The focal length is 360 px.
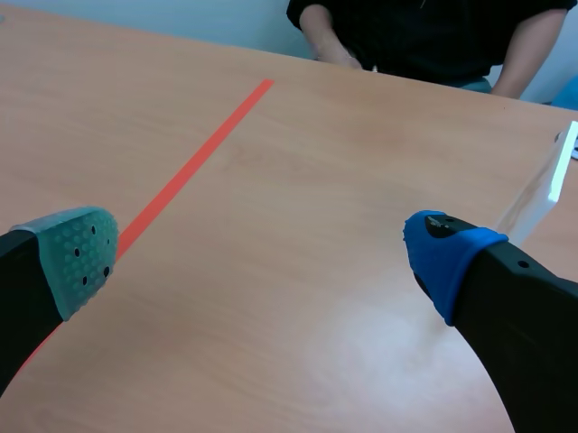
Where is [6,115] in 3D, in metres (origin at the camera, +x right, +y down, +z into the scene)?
(-0.435, -0.151, 0.526)

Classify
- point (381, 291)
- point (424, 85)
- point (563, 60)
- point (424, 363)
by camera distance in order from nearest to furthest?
1. point (424, 363)
2. point (381, 291)
3. point (424, 85)
4. point (563, 60)

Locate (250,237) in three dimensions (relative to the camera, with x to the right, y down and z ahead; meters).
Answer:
(-0.047, 0.025, 0.381)

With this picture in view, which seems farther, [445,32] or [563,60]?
[563,60]

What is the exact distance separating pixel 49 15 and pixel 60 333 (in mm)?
800

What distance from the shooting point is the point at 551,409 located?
0.216ft

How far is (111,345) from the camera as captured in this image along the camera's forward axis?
0.994 feet

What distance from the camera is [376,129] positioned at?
0.512 metres

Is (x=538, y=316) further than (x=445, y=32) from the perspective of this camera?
No

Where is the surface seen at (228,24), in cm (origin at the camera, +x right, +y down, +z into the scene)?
(-20.2, -58.4, 107.6)

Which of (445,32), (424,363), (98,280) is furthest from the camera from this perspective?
(445,32)

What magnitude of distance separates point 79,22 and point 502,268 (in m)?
0.955

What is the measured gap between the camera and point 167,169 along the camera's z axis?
45.1 centimetres

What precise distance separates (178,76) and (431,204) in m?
0.466

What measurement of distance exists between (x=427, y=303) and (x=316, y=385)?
0.428 feet

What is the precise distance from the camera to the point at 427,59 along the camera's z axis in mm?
754

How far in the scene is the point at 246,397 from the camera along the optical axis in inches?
10.95

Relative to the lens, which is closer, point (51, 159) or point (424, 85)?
point (51, 159)

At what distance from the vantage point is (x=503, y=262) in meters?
0.076

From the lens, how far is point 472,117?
53.4 centimetres

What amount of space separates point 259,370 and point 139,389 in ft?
0.317

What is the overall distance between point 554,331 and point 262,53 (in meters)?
0.693

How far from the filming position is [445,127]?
0.517 m
